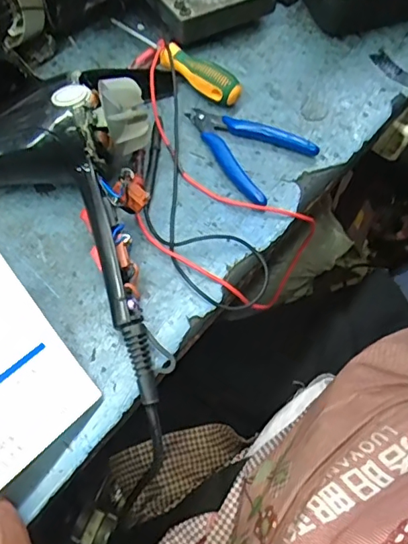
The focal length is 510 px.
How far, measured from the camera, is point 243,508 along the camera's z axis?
1.303 ft

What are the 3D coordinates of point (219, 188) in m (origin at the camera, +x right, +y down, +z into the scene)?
(0.012, -0.072, 0.440)

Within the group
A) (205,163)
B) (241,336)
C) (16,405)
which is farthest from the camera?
(241,336)

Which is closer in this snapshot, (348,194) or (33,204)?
(33,204)

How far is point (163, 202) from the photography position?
1.417 ft

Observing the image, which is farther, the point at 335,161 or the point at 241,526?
the point at 335,161

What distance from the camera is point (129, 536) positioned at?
0.56m

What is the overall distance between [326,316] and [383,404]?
0.24 meters

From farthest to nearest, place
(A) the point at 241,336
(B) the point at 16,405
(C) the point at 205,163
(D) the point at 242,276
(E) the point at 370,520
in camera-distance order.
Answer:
(A) the point at 241,336
(C) the point at 205,163
(D) the point at 242,276
(B) the point at 16,405
(E) the point at 370,520

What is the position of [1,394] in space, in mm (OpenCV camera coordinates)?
(-131, 79, 317)

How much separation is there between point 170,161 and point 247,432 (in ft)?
0.98

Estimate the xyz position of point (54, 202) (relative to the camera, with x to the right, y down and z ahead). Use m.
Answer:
(-0.130, -0.061, 0.432)

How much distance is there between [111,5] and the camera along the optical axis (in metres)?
0.52

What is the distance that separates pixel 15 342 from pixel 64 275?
8.6cm

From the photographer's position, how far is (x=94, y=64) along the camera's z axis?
1.662 ft

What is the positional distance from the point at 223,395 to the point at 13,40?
0.42 meters

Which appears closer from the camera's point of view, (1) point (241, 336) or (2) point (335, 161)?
(2) point (335, 161)

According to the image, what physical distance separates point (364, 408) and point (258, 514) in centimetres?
10.7

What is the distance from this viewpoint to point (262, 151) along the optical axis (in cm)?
46.1

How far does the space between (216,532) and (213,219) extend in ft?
0.89

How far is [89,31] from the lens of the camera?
528mm

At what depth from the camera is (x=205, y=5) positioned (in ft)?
1.60

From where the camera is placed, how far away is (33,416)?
324 millimetres
